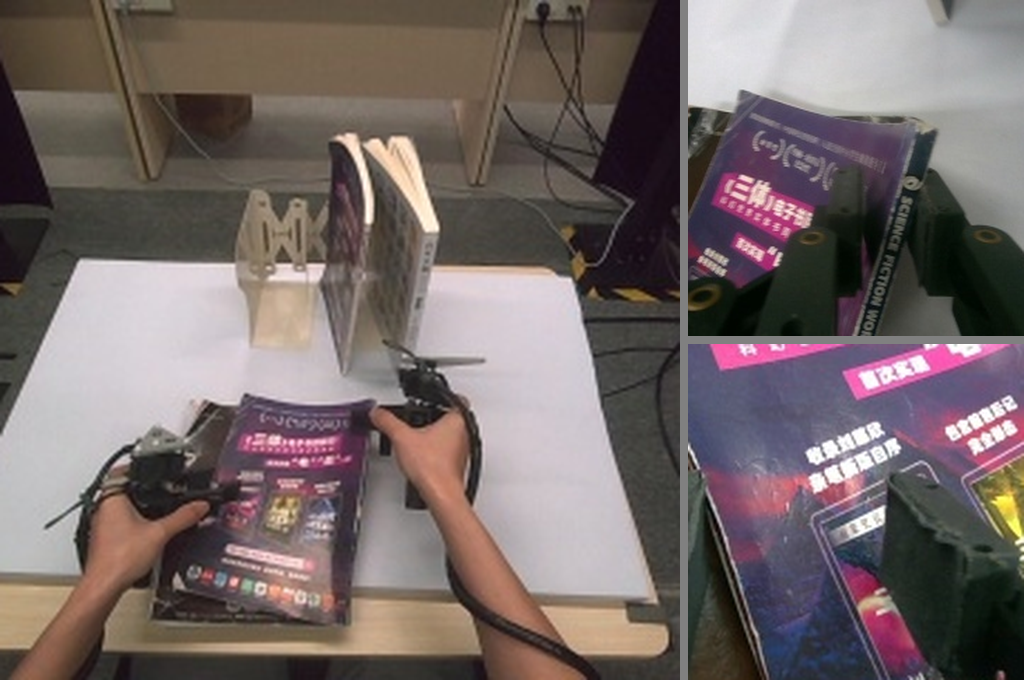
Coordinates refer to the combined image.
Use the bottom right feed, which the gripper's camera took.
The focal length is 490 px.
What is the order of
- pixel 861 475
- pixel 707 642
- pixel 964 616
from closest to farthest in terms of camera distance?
pixel 964 616 < pixel 707 642 < pixel 861 475

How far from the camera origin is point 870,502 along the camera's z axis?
131 mm

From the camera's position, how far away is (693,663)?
0.324 feet

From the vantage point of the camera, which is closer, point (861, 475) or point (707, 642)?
point (707, 642)

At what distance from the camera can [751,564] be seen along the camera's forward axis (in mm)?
113

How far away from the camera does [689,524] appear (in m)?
0.076

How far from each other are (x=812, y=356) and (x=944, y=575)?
8.9 cm

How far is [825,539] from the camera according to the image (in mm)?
123

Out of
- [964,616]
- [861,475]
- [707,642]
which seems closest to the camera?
[964,616]

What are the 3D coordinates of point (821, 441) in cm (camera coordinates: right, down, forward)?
(-1.0, -1.9, 13.2)

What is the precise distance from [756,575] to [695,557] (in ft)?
0.117

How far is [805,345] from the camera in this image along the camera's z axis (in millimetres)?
142

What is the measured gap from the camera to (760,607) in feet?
0.360

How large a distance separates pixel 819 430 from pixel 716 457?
0.030 metres

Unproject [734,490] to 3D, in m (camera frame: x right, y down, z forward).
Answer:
(-0.030, -0.005, 0.117)

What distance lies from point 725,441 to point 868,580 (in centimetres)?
5.0

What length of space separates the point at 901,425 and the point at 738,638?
77 mm

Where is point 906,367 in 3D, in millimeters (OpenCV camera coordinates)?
(15, -45, 156)

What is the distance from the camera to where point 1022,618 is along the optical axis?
68 millimetres

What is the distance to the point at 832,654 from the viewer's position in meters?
0.113

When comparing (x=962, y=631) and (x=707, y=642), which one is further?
(x=707, y=642)

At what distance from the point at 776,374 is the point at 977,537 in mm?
83
